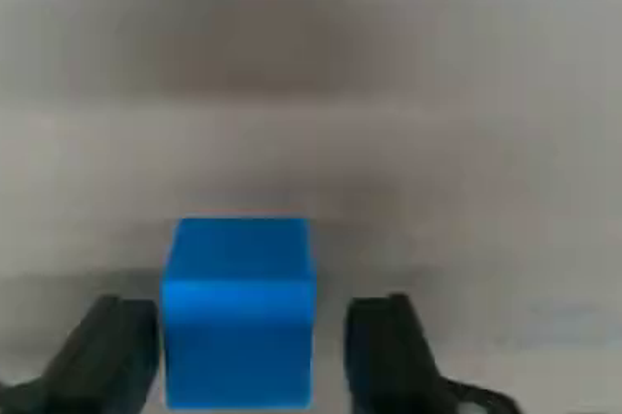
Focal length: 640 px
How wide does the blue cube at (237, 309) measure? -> around 1.3 inches
